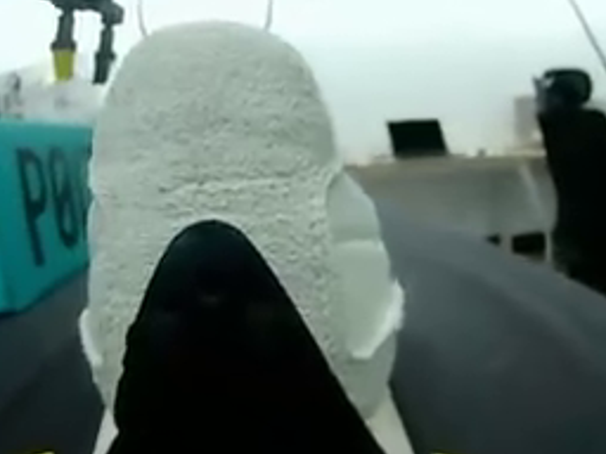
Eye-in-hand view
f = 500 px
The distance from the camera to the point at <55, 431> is 0.5 ft.
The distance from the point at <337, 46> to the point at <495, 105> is 3.8 ft.
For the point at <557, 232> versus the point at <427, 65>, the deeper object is the point at <427, 65>.
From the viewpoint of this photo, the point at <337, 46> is 10.1 ft away.
